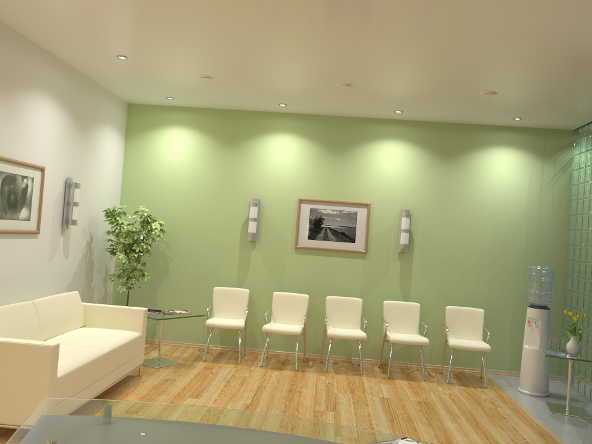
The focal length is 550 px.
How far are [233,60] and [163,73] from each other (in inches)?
43.4

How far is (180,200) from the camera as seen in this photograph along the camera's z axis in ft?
25.3

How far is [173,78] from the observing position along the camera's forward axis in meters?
6.26

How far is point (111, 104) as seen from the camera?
7232mm

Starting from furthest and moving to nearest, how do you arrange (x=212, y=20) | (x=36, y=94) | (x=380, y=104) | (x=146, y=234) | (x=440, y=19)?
(x=146, y=234) → (x=380, y=104) → (x=36, y=94) → (x=212, y=20) → (x=440, y=19)

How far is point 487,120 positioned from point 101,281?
554cm

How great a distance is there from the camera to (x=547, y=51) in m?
4.54

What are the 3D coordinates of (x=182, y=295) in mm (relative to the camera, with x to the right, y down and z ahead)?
(-1589, 1032, 7667)

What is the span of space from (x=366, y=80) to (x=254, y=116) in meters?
2.32

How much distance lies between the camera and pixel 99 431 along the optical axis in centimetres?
142

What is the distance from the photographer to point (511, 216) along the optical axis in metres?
7.40

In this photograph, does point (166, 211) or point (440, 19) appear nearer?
point (440, 19)

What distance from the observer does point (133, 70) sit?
19.9ft

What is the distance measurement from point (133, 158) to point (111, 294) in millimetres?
1929

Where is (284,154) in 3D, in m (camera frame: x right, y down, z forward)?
(-0.16, -0.94, 7.62)

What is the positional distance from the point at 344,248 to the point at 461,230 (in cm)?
160

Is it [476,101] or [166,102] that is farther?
[166,102]

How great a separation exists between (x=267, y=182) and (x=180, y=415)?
6146 millimetres

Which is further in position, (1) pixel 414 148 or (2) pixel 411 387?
(1) pixel 414 148

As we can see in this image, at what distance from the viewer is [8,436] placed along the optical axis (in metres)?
4.15

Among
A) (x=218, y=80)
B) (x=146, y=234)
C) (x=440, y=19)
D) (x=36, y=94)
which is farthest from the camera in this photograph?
(x=146, y=234)

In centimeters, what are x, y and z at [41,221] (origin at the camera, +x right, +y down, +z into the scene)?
(-265, -1, 571)

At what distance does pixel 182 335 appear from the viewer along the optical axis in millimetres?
7652
